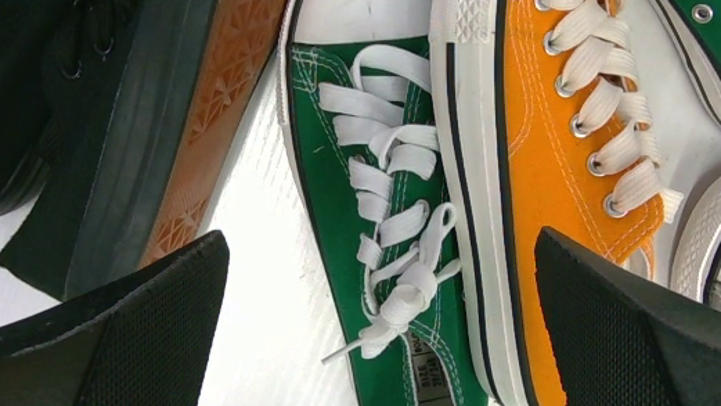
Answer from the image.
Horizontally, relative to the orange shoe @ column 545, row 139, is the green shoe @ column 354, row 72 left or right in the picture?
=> left
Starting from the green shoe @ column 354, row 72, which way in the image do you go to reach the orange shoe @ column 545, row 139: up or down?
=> down
